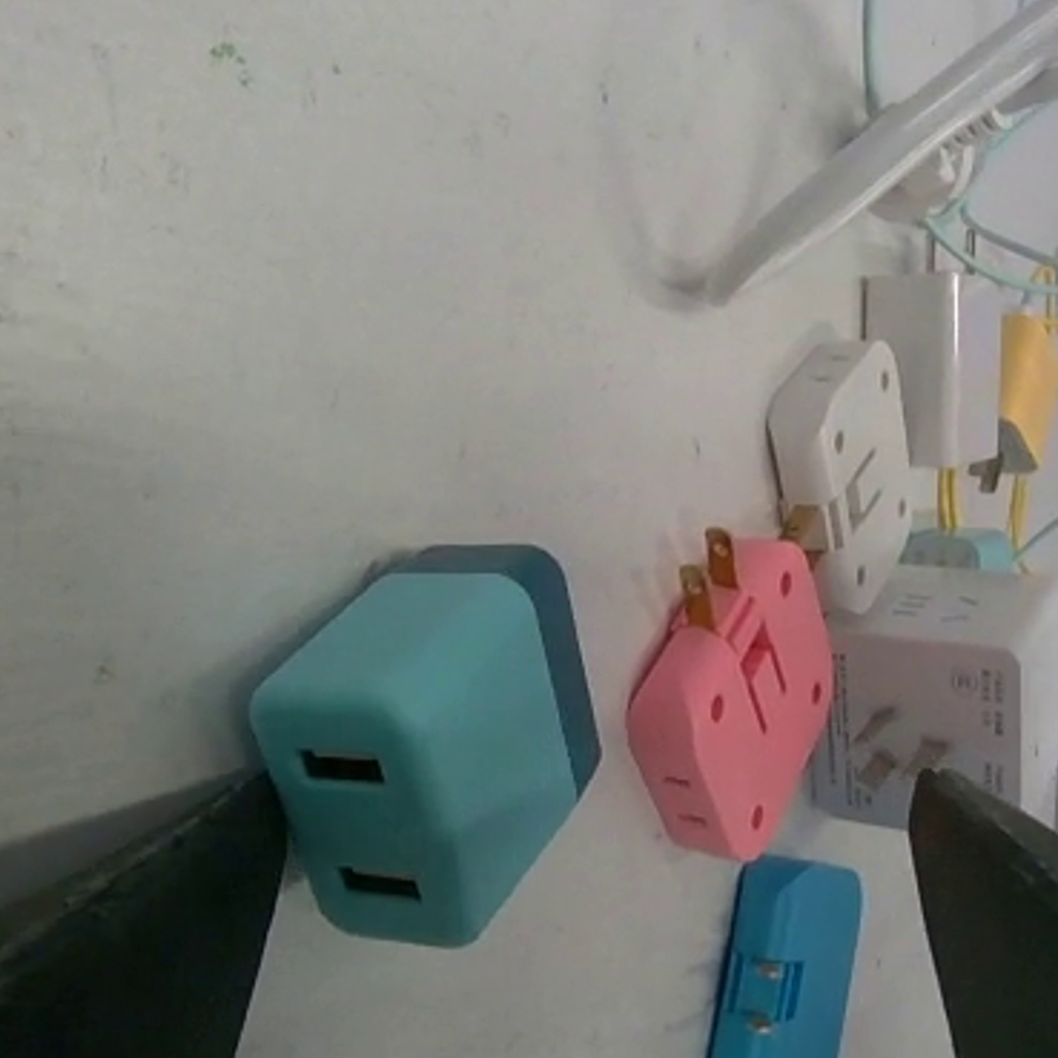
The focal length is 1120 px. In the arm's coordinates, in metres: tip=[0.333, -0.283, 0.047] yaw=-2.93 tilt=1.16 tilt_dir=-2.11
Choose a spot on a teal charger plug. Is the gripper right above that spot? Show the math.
Teal charger plug: pixel (428, 732)
Where the gripper would land: (524, 776)
Gap right in the image ≈ -0.020 m
Gap up in the image ≈ 0.010 m
Image right, in the arm's axes = (cos(yaw), sin(yaw)) = (cos(-2.93), sin(-2.93)) = (-0.978, -0.210)
Image up, in the arm's axes = (-sin(yaw), cos(yaw)) = (0.210, -0.978)
Move = gap right × image right + gap up × image up = -0.020 × (-0.978, -0.210) + 0.010 × (0.210, -0.978) = (0.022, -0.006) m
New position = tip + move = (0.333, -0.283) + (0.022, -0.006) = (0.355, -0.289) m
Length of the move = √(0.022² + (-0.006)²) = 0.023 m
Lined up (within 0.02 m)? 0.023 ≥ 0.02, so no
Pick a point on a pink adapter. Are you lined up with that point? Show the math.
Pink adapter: pixel (729, 709)
Where the gripper would land: (524, 776)
Gap right in the image ≈ 0.087 m
Gap up in the image ≈ -0.008 m, after correcting for the viewing angle (in raw pixels, the point is above the landing spot)
Image right, in the arm's axes = (cos(yaw), sin(yaw)) = (cos(-2.93), sin(-2.93)) = (-0.978, -0.210)
Image up, in the arm's axes = (-sin(yaw), cos(yaw)) = (0.210, -0.978)
Move = gap right × image right + gap up × image up = 0.087 × (-0.978, -0.210) + (-0.008) × (0.210, -0.978) = (-0.087, -0.010) m
New position = tip + move = (0.333, -0.283) + (-0.087, -0.010) = (0.246, -0.293) m
Length of the move = √((-0.087)² + (-0.010)²) = 0.088 m
Lined up (within 0.02 m)? 0.088 ≥ 0.02, so no
